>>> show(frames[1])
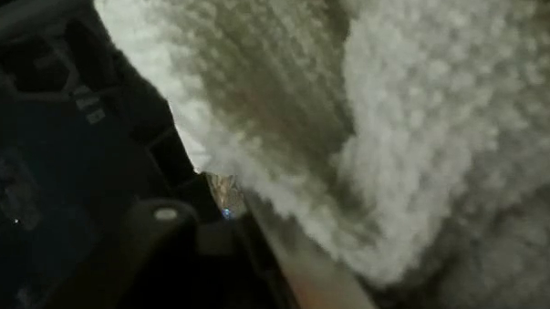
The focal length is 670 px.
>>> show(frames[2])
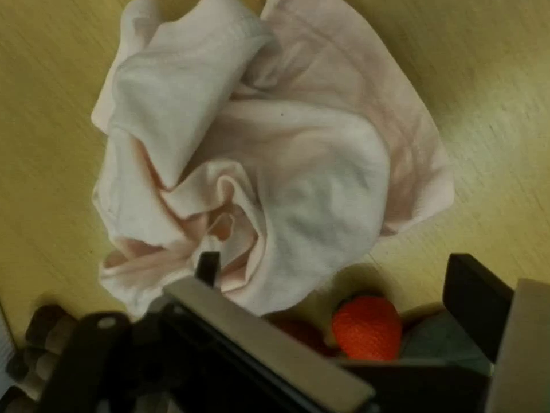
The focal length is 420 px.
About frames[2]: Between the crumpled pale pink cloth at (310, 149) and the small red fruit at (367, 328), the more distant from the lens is the small red fruit.
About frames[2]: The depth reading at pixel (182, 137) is twenty centimetres.
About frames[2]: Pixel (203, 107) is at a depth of twenty centimetres.
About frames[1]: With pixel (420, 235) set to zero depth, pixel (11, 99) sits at three hundred eleven centimetres.
